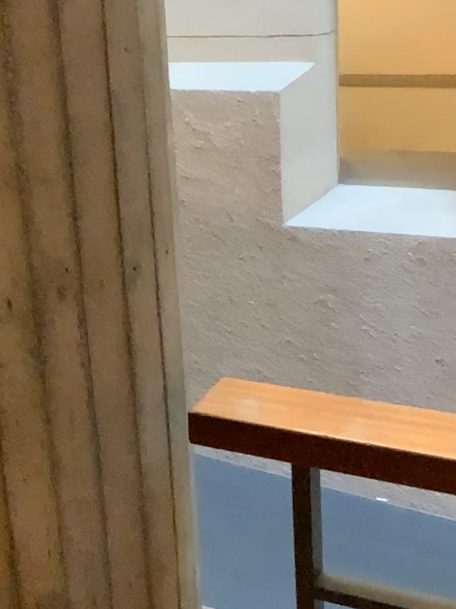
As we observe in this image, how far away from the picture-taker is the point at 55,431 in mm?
1399

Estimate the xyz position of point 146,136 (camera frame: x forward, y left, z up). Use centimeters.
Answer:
(137, 10, 20)

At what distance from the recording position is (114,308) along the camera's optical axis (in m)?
1.40

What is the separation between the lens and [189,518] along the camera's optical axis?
1679mm

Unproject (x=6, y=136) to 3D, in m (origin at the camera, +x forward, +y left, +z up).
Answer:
(1.26, 0.25, 0.19)

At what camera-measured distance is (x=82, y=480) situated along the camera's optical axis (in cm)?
144

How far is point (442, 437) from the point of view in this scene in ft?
4.48

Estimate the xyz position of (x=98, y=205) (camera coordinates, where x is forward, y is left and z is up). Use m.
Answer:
(1.34, 0.15, 0.12)

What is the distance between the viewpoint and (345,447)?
1.38 meters

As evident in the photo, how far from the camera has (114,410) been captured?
1.44 metres

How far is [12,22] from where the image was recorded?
1.22 metres

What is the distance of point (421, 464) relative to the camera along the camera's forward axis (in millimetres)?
1357
